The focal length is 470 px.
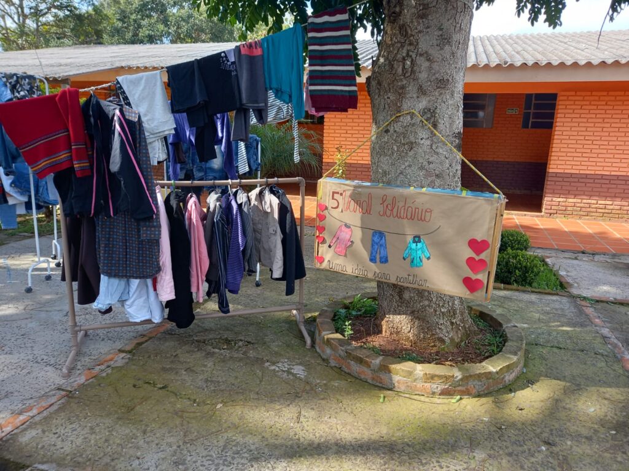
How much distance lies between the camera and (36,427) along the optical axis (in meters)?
2.79

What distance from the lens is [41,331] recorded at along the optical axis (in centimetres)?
412

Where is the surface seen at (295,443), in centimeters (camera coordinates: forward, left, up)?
(270, 11, -120)

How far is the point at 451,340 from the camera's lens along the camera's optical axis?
12.1 feet

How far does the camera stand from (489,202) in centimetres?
299

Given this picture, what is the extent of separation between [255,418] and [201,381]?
60 centimetres

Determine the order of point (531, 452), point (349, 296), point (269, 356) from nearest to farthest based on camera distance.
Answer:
point (531, 452) → point (269, 356) → point (349, 296)

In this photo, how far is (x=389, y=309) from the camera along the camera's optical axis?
12.5ft

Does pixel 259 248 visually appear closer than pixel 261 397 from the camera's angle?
No

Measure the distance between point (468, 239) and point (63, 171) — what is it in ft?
9.11

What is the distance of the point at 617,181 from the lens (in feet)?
29.7

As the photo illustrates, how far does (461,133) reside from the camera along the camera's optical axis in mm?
3594

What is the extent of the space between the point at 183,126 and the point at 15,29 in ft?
95.2

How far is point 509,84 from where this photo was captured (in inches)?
358

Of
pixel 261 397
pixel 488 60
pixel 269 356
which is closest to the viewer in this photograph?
pixel 261 397

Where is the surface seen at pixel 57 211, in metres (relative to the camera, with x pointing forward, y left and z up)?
(9.35, 5.13, 0.47)

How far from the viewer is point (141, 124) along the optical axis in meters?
3.23

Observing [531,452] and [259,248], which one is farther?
[259,248]

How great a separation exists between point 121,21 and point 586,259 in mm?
29866

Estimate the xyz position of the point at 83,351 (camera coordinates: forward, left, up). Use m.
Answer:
(3.75, 1.85, -0.93)

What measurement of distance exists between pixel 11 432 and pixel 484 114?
1255 centimetres

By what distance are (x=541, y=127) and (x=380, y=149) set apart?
10.5m

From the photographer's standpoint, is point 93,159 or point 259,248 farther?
point 259,248
